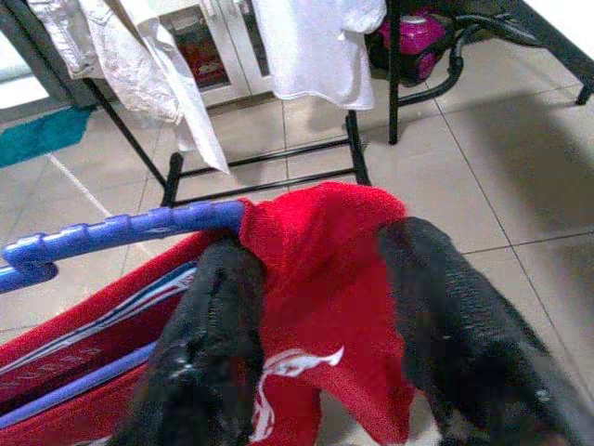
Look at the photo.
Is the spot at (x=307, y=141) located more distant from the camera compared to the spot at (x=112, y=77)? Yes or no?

yes

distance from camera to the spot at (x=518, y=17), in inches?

11.9

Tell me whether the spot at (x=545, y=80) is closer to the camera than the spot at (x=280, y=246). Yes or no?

no

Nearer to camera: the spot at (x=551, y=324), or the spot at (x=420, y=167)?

spot at (x=551, y=324)

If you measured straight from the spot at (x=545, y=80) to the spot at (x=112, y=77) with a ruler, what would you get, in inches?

48.3

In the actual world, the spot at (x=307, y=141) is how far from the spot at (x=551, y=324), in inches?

33.0

